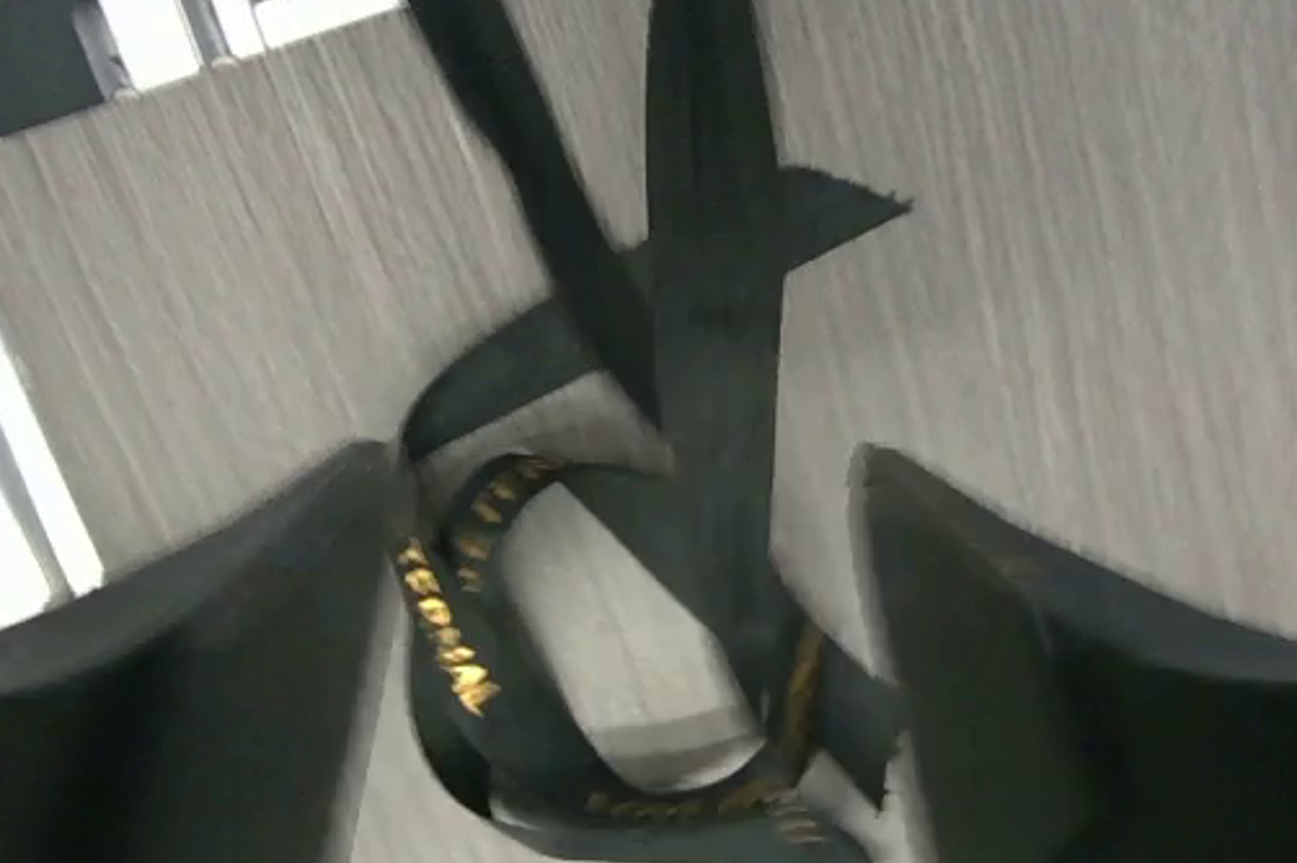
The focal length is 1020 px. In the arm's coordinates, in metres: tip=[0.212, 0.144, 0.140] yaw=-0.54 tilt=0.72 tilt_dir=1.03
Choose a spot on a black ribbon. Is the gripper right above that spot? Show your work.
Black ribbon: pixel (678, 319)
Going straight down, the gripper lands at: (628, 343)
Gap right in the picture ~ 0.013 m
Gap up in the picture ~ 0.007 m
Picture right, in the arm's axes = (cos(yaw), sin(yaw)) = (cos(-0.54), sin(-0.54)) = (0.858, -0.514)
Picture up, in the arm's axes = (-sin(yaw), cos(yaw)) = (0.514, 0.858)
Move = gap right * picture right + gap up * picture up = 0.013 * (0.858, -0.514) + 0.007 * (0.514, 0.858) = (0.015, -0.001) m
Goal = tip + move = (0.212, 0.144) + (0.015, -0.001) = (0.227, 0.143) m
Distance to move = sqrt(0.015**2 + (-0.001)**2) = 0.015 m
Lined up (within 0.02 m)? 0.015 < 0.02, so yes
